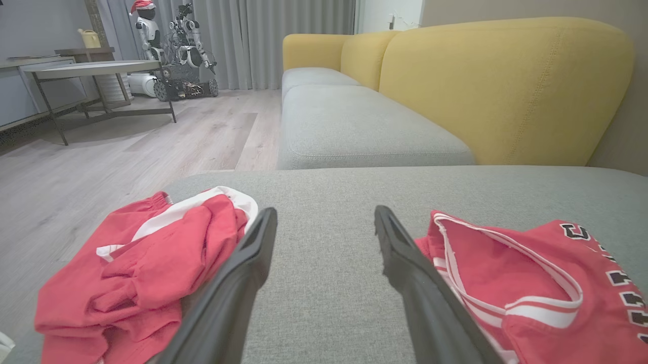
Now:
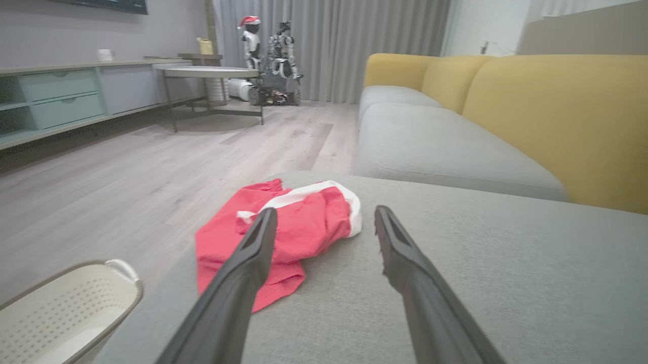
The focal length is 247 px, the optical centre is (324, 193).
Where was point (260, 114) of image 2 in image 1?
[171, 111]
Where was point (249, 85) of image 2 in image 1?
[153, 79]
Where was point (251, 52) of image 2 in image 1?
[150, 41]
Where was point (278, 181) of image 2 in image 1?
[161, 195]
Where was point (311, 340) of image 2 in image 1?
out of view
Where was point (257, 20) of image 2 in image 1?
[151, 4]
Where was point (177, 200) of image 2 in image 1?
[74, 229]
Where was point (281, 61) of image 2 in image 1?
[188, 49]
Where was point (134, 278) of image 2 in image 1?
[10, 345]
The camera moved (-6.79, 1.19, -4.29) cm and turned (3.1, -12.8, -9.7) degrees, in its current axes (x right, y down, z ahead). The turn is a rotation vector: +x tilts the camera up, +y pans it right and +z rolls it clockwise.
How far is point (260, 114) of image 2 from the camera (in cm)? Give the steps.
In image 1: (171, 111)
Lens distortion: small
Without the rotation = (171, 111) rotated by (-3.1, 12.8, 9.7) degrees = (253, 115)
Shift in x = 253 − 260 = -7 px, too small to triangulate
Depth by eye ≈ 230.3 cm
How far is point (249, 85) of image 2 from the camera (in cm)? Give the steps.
In image 1: (153, 79)
Lens distortion: small
Without the rotation = (153, 79) rotated by (-3.1, 12.8, 9.7) degrees = (244, 87)
Shift in x = 244 − 249 = -5 px, too small to triangulate
Depth by eye ≈ 316.9 cm
